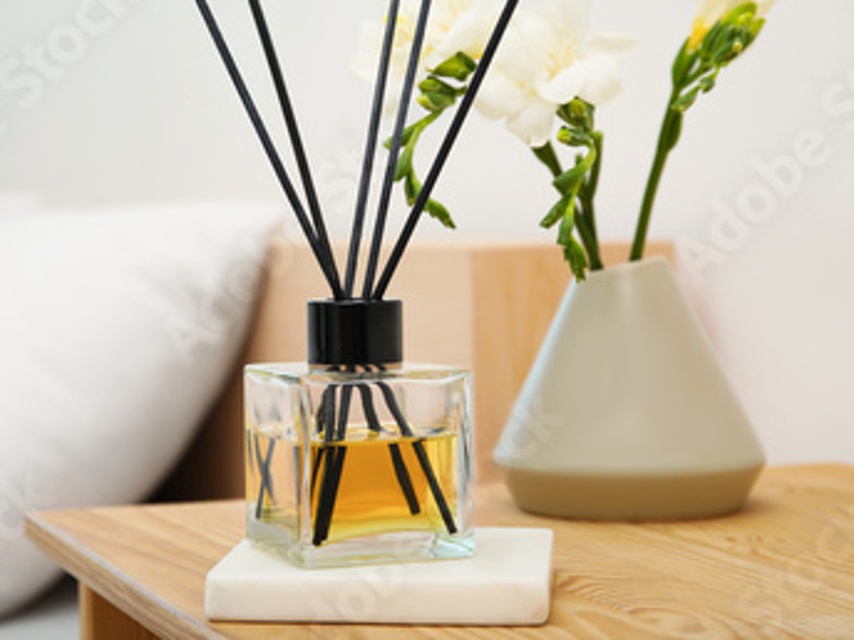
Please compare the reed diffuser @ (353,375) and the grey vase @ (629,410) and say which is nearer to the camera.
the reed diffuser

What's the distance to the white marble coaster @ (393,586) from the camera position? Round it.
roughly 65cm

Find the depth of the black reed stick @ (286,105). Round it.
roughly 70cm

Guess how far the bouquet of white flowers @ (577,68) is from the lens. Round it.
roughly 77cm

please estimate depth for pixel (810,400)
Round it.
roughly 95cm

